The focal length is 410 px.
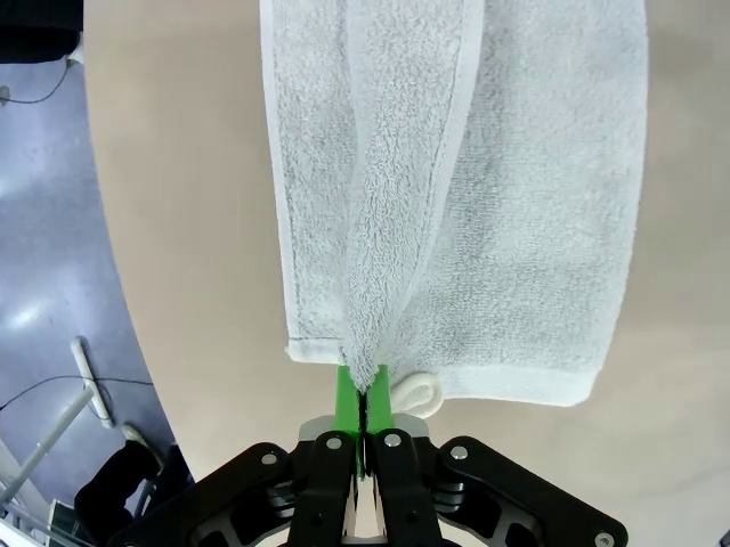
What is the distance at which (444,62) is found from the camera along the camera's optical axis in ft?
0.452

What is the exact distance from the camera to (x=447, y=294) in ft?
0.617

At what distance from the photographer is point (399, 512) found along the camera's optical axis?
0.258 feet

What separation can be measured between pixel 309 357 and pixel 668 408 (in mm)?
241

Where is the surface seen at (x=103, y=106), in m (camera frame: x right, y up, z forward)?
(-0.138, 0.093, 0.175)

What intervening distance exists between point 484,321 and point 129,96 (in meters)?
0.211

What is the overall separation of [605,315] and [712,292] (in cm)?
8.0

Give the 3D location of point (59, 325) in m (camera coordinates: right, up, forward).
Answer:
(-1.313, -0.191, 1.445)

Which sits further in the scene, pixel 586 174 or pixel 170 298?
pixel 170 298

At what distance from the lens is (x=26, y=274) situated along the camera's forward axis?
135.0cm

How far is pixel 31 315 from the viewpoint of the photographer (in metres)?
1.451

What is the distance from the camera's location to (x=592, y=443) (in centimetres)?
23.4

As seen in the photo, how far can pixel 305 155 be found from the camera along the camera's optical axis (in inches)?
6.98

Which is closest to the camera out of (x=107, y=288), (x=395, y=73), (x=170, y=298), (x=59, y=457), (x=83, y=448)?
(x=395, y=73)

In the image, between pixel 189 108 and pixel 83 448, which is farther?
pixel 83 448

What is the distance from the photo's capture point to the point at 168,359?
0.240 metres

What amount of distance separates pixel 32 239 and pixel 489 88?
1.777 meters
